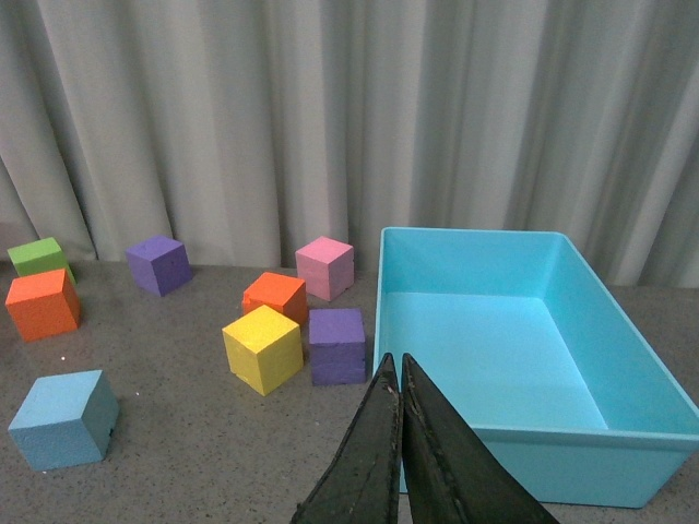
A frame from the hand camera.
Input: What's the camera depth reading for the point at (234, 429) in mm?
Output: 426
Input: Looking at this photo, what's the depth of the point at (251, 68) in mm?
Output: 567
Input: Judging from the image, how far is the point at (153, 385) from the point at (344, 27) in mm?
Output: 490
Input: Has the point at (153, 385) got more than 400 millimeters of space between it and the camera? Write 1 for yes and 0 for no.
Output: 1
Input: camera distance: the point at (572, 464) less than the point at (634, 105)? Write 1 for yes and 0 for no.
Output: 1
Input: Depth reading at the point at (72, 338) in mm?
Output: 551
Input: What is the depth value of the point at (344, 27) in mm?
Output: 549
